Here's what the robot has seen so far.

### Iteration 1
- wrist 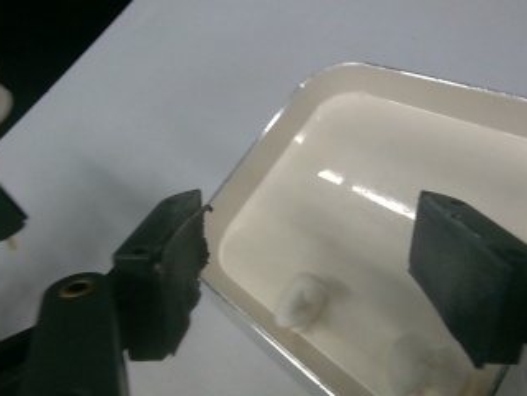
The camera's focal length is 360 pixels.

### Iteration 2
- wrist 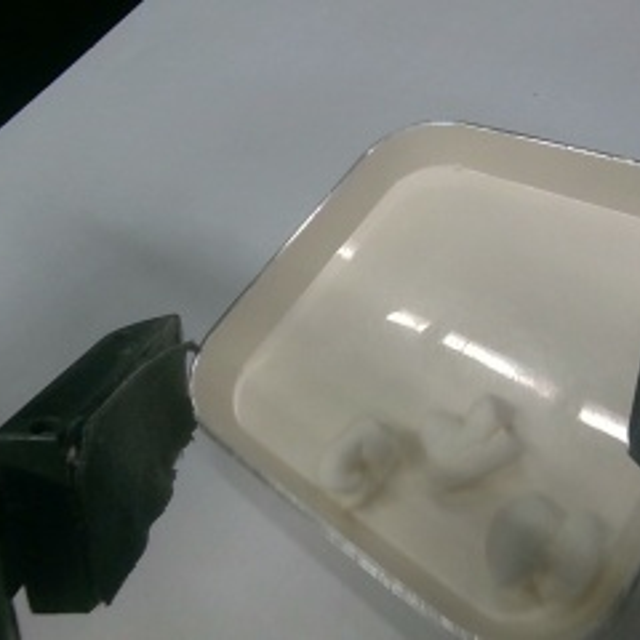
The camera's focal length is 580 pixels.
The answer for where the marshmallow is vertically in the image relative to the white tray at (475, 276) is down.
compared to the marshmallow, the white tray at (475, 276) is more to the right in this shot.
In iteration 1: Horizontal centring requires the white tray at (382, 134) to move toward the left.
